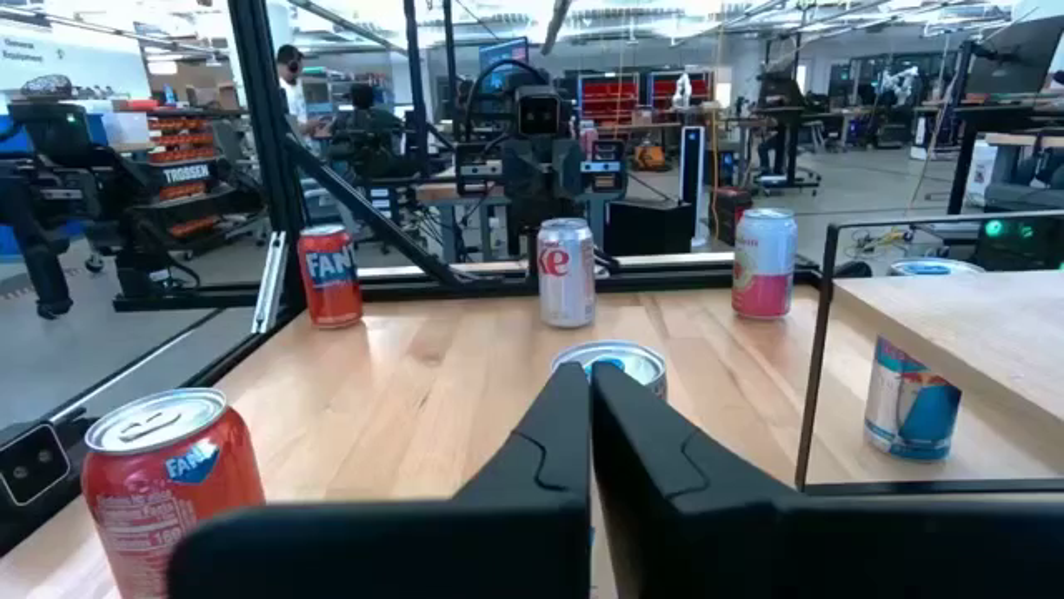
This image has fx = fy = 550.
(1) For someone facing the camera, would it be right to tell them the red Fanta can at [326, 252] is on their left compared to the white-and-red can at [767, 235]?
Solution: No.
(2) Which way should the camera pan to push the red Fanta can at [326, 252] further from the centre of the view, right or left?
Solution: Right.
